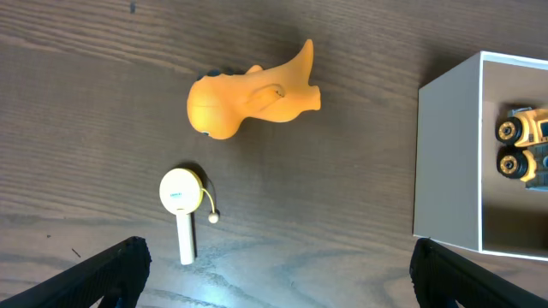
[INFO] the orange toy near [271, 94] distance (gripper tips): 18.8 centimeters
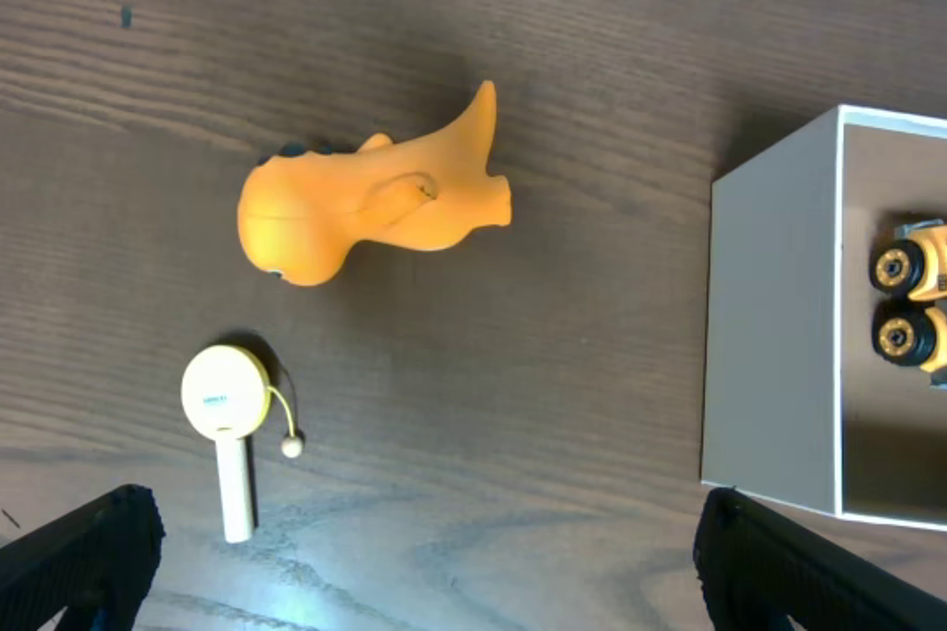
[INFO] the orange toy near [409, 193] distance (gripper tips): 18.8 centimeters
